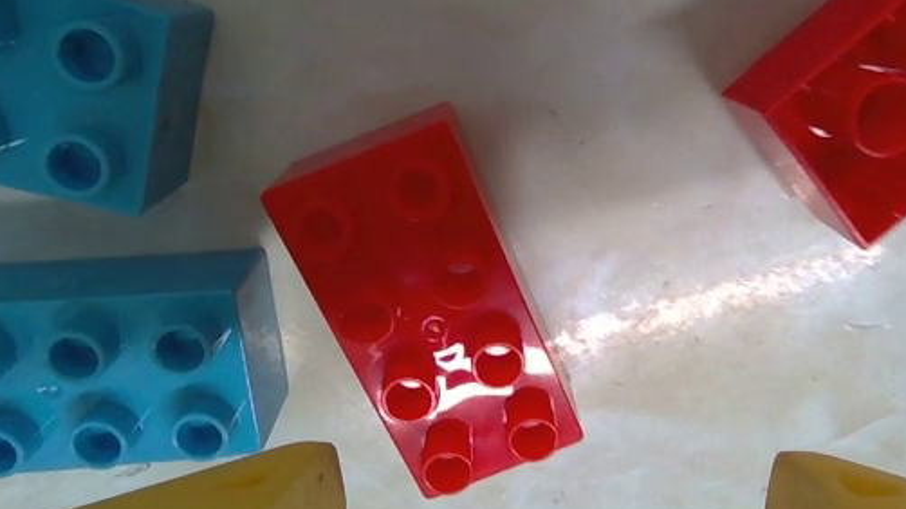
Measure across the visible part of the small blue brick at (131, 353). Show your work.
Actual span ≈ 3.5 cm
Edge pixels: (126, 258), (138, 460)
Apparent span = √((138 − 126)² + (460 − 258)²) = 202 px
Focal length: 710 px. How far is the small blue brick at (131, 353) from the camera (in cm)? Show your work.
Distance from the camera = focal length × actual span ÷ apparent span = 710 × 3.5 ÷ 202 = 12.3 cm
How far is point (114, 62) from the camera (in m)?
0.099
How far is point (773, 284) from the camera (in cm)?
14.5
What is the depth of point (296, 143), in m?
0.126
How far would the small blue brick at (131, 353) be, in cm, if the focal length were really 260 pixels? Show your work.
Distance from the camera = focal length × actual span ÷ apparent span = 260 × 3.5 ÷ 202 = 4.5 cm
